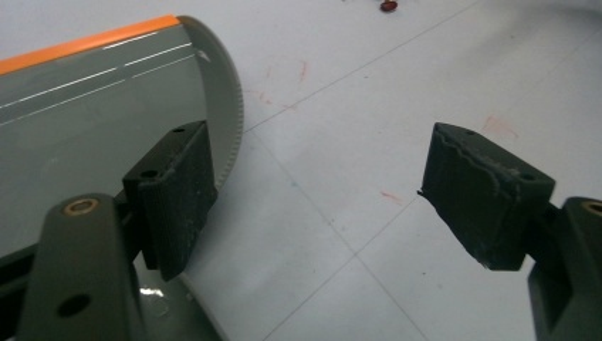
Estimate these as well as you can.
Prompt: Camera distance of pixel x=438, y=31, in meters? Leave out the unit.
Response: 0.259

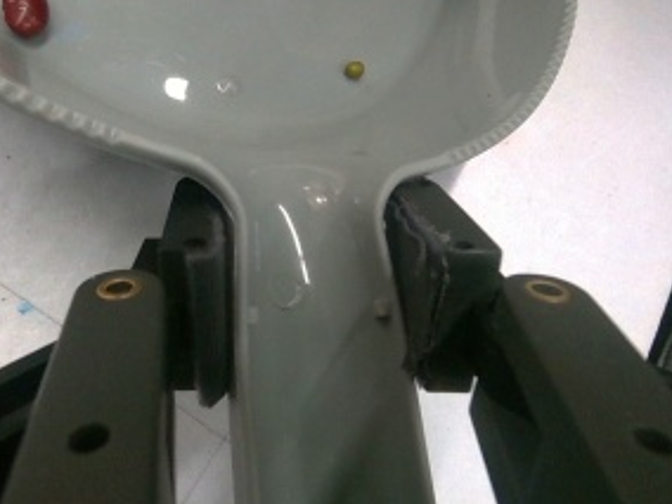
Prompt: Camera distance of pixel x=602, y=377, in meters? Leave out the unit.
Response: 0.065

